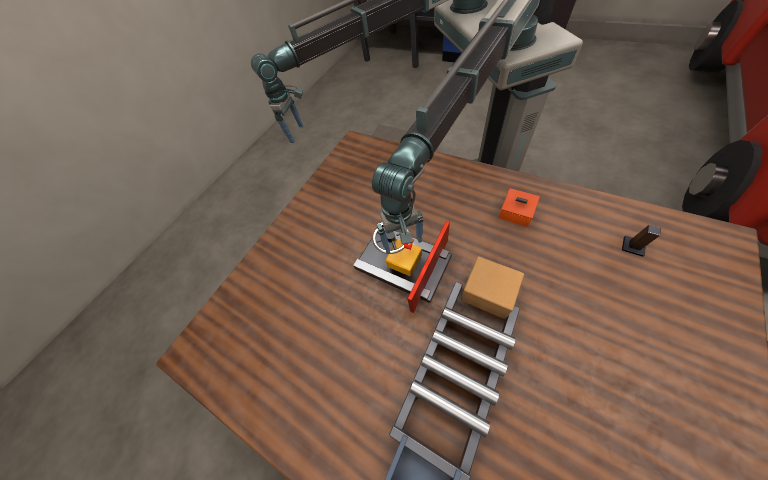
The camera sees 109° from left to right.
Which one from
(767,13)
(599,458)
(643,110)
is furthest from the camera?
(643,110)

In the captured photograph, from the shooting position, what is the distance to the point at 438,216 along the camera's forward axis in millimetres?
1012

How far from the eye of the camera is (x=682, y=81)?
7.883ft

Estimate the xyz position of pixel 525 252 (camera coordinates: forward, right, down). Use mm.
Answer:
(891, 462, 41)

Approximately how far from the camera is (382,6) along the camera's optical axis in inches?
35.62

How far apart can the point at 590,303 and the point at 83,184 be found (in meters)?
2.85

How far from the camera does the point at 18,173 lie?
1.57 m

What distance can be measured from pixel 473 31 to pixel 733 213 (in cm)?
153.5

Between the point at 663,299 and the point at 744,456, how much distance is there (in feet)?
1.14

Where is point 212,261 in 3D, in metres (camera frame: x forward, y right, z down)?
(2.115, -1.329, 0.167)

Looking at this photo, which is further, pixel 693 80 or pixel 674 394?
pixel 693 80

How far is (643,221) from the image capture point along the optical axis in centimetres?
88.9

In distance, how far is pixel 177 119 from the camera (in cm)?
216.5

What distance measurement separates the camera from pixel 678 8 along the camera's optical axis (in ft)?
8.32

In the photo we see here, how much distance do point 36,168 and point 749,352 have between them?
319.3 centimetres

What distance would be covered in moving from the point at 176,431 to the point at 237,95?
102.62 inches

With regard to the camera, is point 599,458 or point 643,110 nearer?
point 599,458

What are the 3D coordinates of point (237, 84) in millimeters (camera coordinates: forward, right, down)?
(2480, -1331, -1413)

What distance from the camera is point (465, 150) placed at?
7.690 feet

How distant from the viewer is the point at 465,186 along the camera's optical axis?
41.97 inches

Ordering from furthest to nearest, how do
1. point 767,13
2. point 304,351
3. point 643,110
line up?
point 643,110, point 767,13, point 304,351

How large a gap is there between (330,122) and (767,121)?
2.92 m

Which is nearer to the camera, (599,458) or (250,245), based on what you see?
(599,458)
